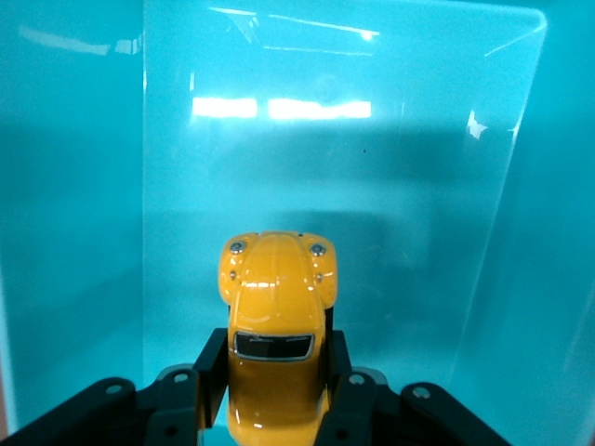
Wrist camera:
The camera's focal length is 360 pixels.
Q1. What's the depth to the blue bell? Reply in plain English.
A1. I can't tell, because I don't see any blue bell.

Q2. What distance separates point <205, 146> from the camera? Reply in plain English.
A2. 0.222 m.

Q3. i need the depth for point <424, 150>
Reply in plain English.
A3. It's about 0.207 m away.

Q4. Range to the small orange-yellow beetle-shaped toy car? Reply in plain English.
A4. Around 0.132 m.

